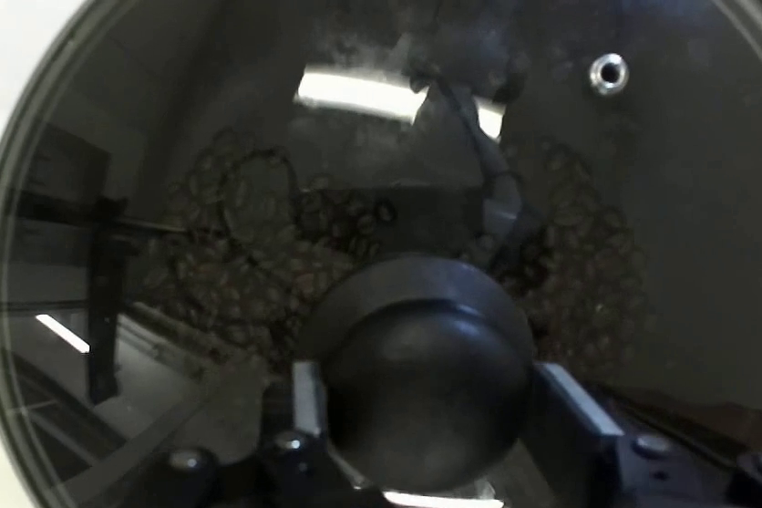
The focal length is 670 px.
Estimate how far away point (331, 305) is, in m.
0.171
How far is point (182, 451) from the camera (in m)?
0.119
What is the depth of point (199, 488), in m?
0.111
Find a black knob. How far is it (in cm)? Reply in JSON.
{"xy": [431, 391], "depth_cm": 15.4}
